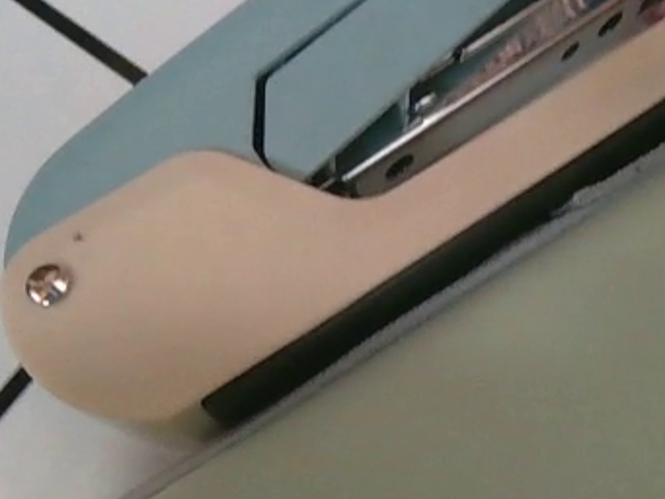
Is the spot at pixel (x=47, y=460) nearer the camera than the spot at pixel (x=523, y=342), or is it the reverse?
The spot at pixel (x=523, y=342)
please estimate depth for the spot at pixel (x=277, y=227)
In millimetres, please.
108 mm
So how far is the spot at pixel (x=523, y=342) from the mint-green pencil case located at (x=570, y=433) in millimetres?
13 mm
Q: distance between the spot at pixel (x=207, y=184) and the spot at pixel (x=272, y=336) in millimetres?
23 mm
